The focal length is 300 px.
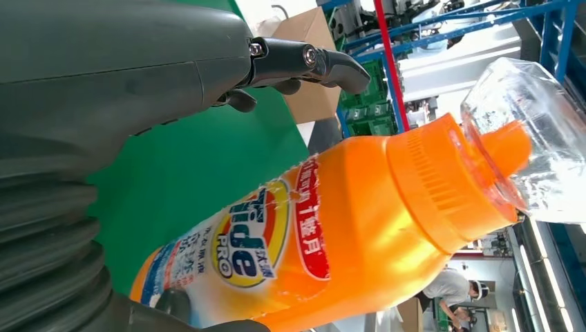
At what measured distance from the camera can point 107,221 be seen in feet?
1.058

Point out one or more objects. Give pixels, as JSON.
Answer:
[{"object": "bottle", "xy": [332, 234]}]

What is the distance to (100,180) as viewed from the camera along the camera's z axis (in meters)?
0.322
